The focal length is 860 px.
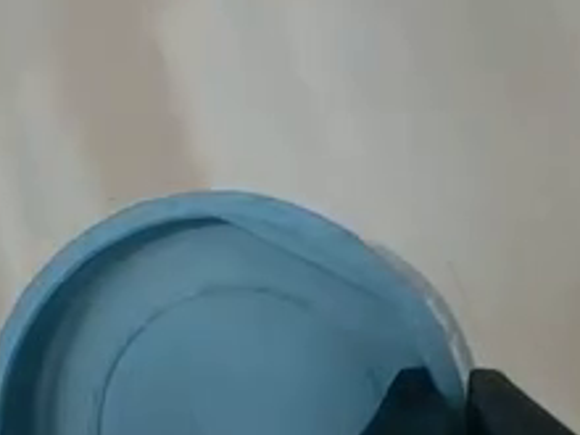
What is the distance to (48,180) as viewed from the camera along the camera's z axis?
348 mm

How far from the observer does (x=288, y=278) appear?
0.391 feet

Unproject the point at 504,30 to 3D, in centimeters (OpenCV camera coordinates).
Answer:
(7.5, -6.5, 29.4)

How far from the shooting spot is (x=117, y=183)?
1.108 ft

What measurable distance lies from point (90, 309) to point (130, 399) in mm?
14

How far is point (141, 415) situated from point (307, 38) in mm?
218

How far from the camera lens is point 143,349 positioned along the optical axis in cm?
12.4

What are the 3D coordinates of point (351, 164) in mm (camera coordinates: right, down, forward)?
(23, -19, 307)

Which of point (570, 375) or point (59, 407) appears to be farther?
point (570, 375)

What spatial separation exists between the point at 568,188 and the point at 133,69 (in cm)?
17.2

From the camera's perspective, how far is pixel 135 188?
33.5 cm

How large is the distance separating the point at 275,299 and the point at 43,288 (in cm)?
3.2

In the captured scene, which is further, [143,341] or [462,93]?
[462,93]

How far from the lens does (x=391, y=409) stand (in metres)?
0.089

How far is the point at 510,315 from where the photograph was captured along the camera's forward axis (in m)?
0.282

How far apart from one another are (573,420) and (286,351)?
18.5 cm

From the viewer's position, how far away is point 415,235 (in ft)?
0.972

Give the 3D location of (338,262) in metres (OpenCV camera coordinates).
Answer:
(0.007, 0.006, 0.114)

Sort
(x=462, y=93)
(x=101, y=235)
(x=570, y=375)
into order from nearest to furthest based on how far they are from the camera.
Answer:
(x=101, y=235), (x=570, y=375), (x=462, y=93)

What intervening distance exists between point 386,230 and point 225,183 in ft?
0.211

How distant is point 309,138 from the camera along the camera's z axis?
313 mm

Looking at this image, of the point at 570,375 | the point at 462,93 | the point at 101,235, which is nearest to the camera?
the point at 101,235
